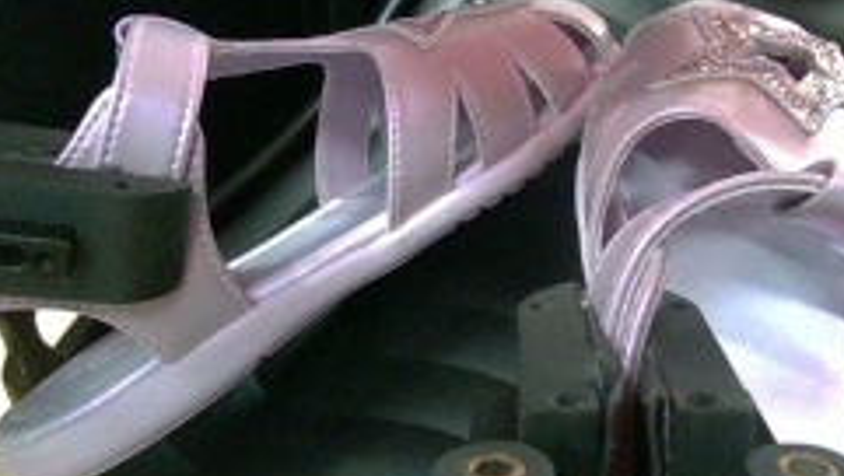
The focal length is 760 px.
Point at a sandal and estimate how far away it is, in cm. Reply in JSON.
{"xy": [460, 85], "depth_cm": 17.5}
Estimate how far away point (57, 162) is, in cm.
13.8
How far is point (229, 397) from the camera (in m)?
0.213
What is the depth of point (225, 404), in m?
0.212
